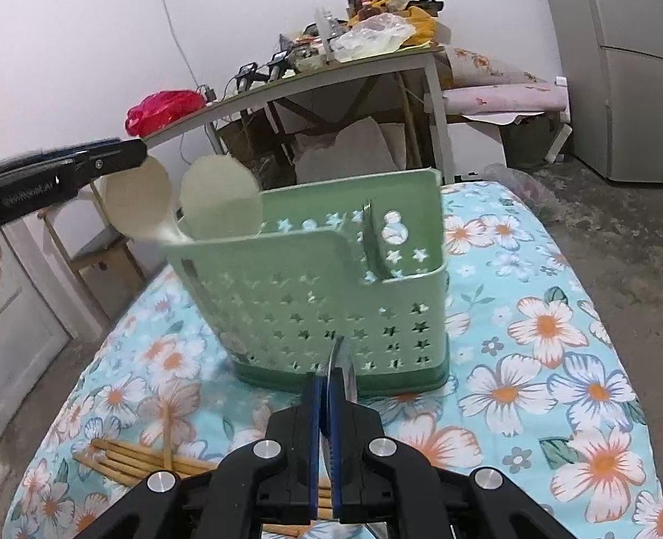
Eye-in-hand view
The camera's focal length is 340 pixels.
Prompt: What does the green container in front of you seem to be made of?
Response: It seems to be made of plastic.

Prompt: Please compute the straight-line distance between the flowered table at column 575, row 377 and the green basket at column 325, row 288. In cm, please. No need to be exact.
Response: 19 centimetres

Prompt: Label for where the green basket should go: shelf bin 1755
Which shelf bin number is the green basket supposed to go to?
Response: The green basket should go to shelf bin 1755.

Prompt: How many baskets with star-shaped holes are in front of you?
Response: There is one basket with star-shaped holes.

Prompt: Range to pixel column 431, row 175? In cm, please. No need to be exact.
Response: 19 centimetres

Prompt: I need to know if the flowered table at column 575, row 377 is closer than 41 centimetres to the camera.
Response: Yes

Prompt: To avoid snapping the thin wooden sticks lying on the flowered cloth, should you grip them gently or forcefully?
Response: Gently

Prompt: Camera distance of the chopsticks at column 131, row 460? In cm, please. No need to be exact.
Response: 22 centimetres

